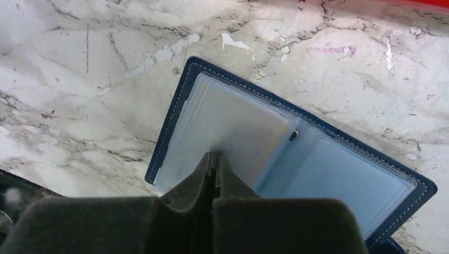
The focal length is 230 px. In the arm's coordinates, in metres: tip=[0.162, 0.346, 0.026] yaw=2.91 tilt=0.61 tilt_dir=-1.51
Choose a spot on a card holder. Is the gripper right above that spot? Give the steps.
Card holder: pixel (296, 159)
Where the gripper would land: (222, 149)
Offset right in the image ~ 0.050 m
Offset up in the image ~ 0.000 m
Image right, in the arm's axes = (cos(yaw), sin(yaw)) = (cos(2.91), sin(2.91)) = (-0.973, 0.230)
Image up, in the arm's axes = (-sin(yaw), cos(yaw)) = (-0.230, -0.973)
Move = offset right * image right + offset up * image up = 0.050 * (-0.973, 0.230) + 0.000 * (-0.230, -0.973) = (-0.049, 0.012) m
Goal = tip + move = (0.162, 0.346) + (-0.049, 0.012) = (0.113, 0.358) m
Distance to move = sqrt((-0.049)**2 + 0.012**2) = 0.050 m
Lined up (within 0.02 m)? 0.050 >= 0.02, so no
